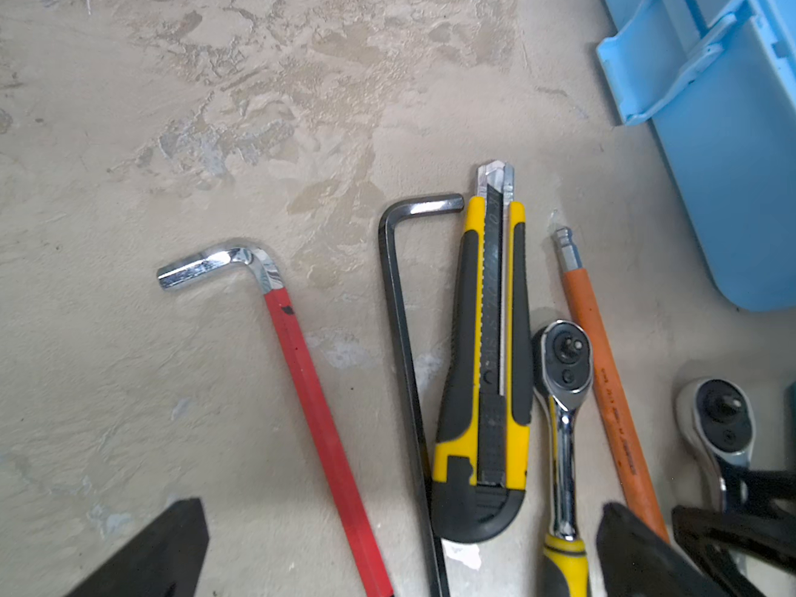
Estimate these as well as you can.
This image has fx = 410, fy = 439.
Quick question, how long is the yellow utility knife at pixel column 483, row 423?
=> 163 millimeters
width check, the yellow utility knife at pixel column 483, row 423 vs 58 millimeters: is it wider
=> Nope
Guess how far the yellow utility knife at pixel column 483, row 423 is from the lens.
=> 167 millimeters
